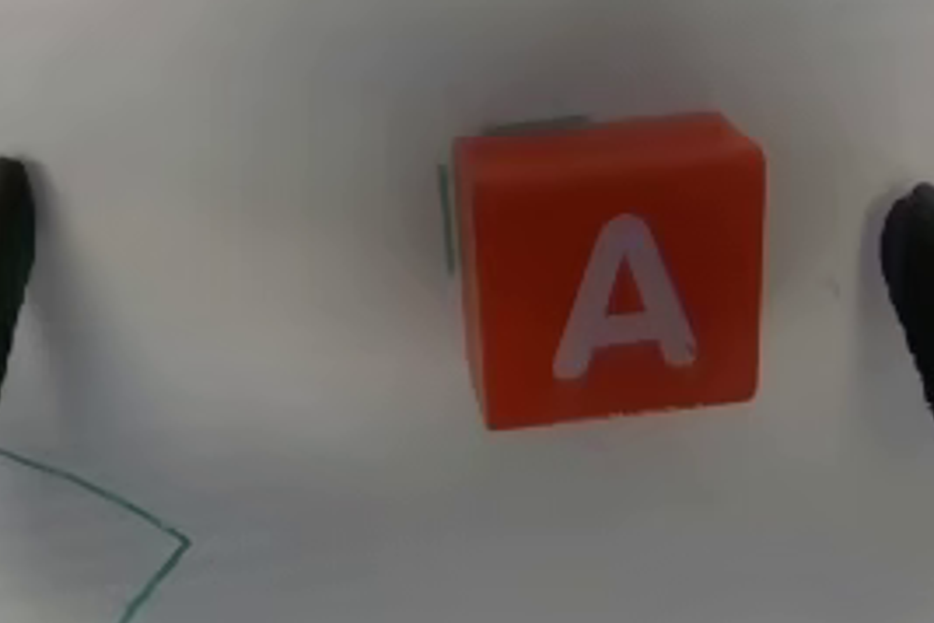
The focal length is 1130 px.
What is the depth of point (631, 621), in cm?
15.1
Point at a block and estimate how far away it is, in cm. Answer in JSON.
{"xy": [613, 208], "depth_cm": 11.2}
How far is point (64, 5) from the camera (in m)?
0.116
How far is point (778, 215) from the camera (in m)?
0.130
